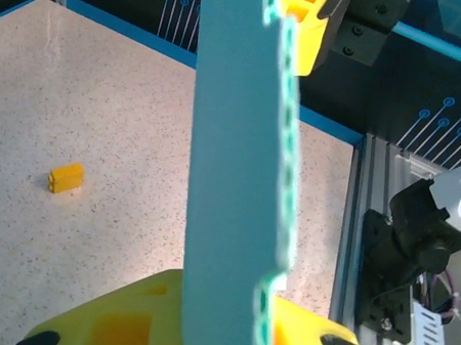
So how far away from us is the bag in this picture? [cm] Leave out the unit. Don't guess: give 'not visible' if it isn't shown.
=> not visible
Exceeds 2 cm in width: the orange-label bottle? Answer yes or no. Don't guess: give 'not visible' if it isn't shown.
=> not visible
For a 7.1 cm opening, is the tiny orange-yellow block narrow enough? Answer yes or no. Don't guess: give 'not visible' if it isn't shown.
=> Yes
